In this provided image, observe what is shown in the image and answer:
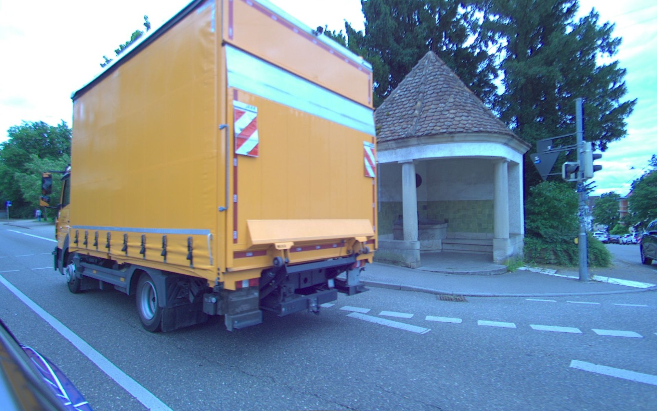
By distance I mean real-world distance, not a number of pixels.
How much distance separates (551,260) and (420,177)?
7820mm

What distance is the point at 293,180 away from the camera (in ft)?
8.28

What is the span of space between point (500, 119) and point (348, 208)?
24.2 feet

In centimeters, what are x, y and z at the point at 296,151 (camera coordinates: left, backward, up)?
(20, -256, 38)

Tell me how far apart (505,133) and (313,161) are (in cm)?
723

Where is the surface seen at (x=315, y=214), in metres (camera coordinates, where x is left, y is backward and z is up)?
(0.07, -2.73, -0.08)

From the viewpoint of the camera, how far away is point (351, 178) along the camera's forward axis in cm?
318

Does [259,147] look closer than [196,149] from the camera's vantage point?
Yes

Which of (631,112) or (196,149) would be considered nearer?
(196,149)

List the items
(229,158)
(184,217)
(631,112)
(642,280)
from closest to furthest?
(229,158) → (184,217) → (642,280) → (631,112)

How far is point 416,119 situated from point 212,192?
264cm

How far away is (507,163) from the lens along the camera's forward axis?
882 cm

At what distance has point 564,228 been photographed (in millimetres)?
10332

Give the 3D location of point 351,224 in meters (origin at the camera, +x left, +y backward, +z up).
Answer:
(-0.25, -3.05, -0.17)

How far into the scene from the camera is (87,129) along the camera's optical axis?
5405mm

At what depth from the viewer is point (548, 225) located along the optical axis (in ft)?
34.2

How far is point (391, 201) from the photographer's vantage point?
146 inches

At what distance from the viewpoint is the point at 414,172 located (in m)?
4.24

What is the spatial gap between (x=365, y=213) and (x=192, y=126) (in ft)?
6.19

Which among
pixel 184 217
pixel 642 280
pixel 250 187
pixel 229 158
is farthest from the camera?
pixel 642 280

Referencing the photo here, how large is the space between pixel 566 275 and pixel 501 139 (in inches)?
140

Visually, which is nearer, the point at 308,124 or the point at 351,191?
the point at 308,124

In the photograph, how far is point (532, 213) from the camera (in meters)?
10.6
